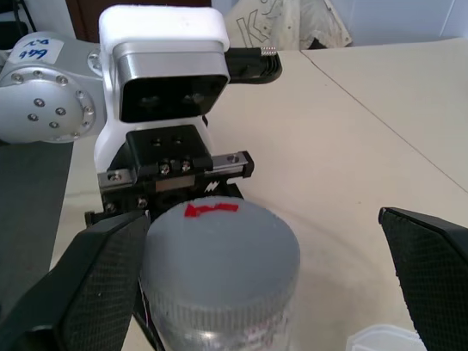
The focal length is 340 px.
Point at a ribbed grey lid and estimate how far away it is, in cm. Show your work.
Position in the image: (221, 267)
Edges: (144, 259), (297, 268)
Span in pixels = sqrt((297 - 144)**2 + (268 - 259)**2) = 153 px
Real span ~ 4.3 cm
Depth = focal length * real span / span in pixels = 340 * 4.3 / 153 = 9.6 cm
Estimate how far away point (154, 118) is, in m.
0.141
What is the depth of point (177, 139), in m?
0.154
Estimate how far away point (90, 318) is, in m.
0.063
